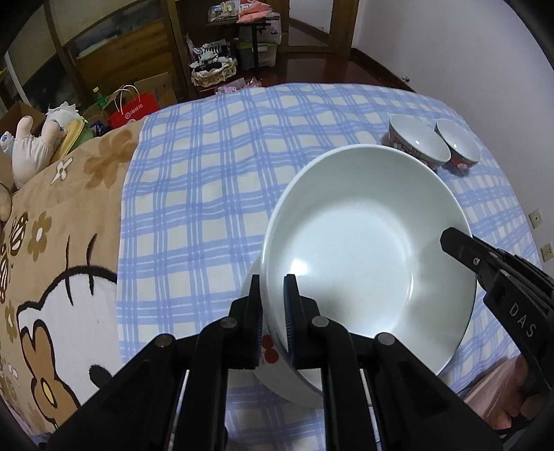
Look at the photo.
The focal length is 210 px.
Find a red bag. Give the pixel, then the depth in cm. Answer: [135, 111], 68.2 cm
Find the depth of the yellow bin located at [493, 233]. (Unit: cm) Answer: I don't see the yellow bin anywhere in the frame.
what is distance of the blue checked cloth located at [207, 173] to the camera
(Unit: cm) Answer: ~28.3 cm.
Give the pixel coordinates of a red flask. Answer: I don't see any red flask in this image.
